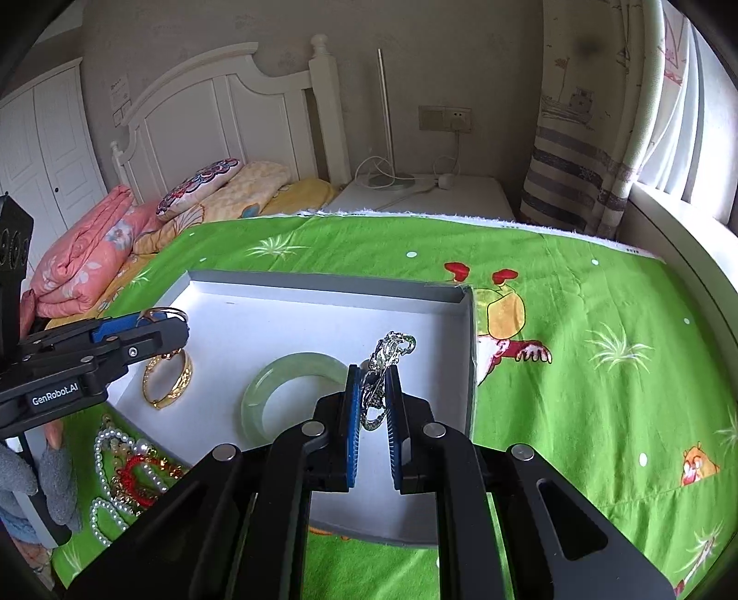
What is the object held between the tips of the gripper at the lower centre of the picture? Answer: It is a piece of silver-coloured jewellery with a chain-like appearance.
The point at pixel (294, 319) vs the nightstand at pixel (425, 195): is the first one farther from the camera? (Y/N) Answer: N
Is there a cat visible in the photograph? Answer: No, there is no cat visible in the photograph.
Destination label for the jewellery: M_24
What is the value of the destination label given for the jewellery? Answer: The destination label given for the jewellery is M_24.
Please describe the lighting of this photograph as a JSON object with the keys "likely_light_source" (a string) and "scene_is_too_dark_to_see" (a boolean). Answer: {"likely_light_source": "daylight from the window on the right", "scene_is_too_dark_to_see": false}
